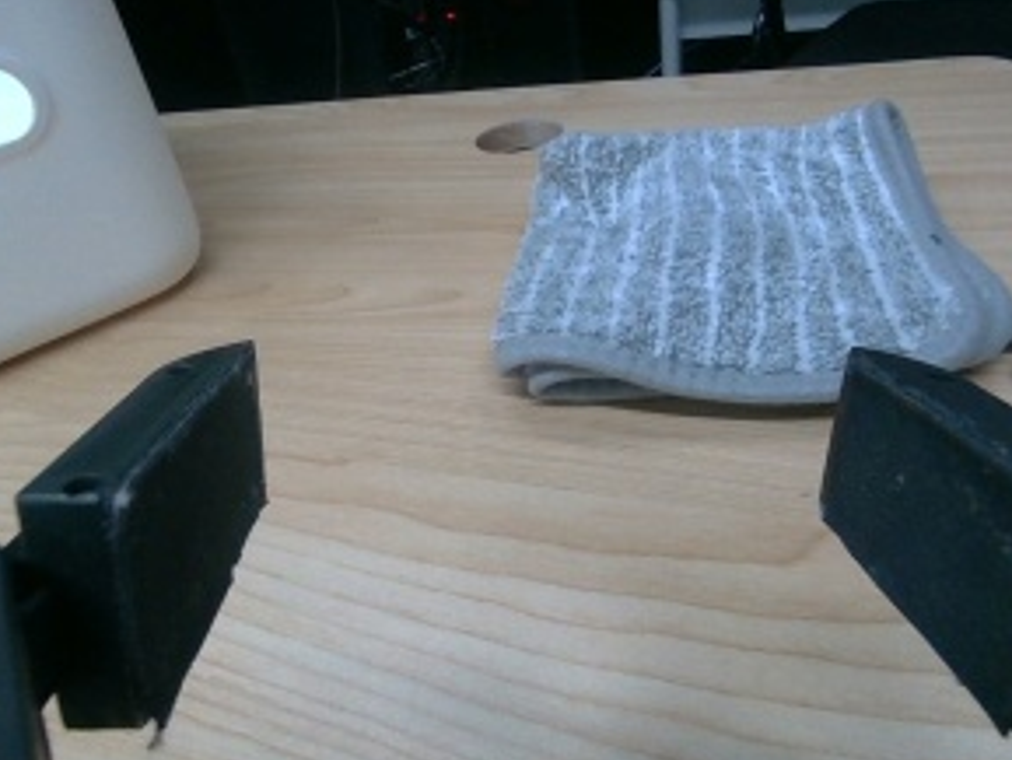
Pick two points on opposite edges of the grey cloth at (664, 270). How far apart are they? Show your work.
Real span ≈ 14.0 cm
Endpoints: (506, 287), (955, 241)
Span in pixels = √((955 - 506)² + (287 - 241)²) = 451 px
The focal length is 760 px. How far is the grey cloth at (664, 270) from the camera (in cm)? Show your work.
Depth = focal length · real span / span in pixels = 760 · 14.0 / 451 = 23.6 cm
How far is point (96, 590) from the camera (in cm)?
6.5
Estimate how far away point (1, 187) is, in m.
0.282
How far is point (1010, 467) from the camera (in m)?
0.069
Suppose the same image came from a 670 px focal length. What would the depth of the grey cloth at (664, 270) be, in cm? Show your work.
Depth = focal length · real span / span in pixels = 670 · 14.0 / 451 = 20.8 cm
